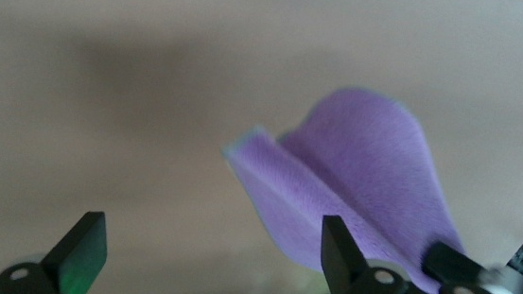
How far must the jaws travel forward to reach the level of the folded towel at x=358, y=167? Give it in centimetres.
About 9.8 cm.
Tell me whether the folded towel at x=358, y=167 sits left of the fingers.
no
